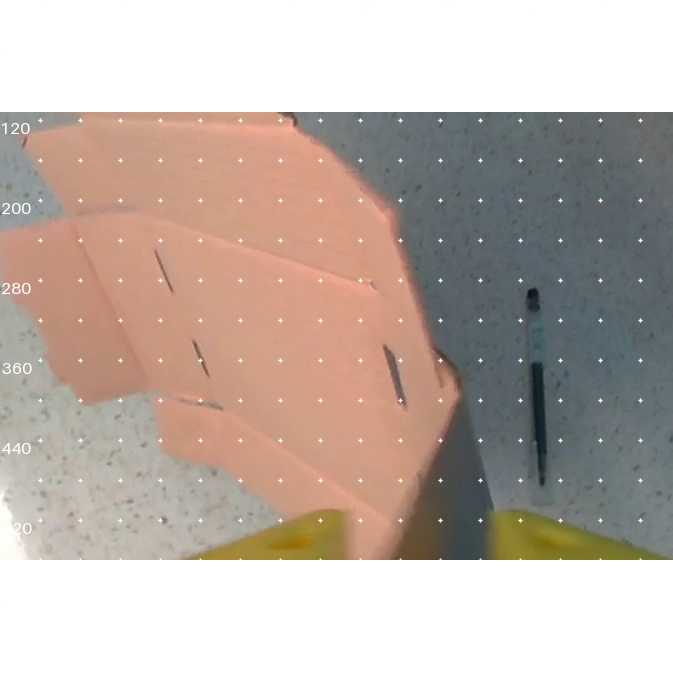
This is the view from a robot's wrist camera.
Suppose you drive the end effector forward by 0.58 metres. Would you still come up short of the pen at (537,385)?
no
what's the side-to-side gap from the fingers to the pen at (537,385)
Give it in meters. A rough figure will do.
0.08 metres right
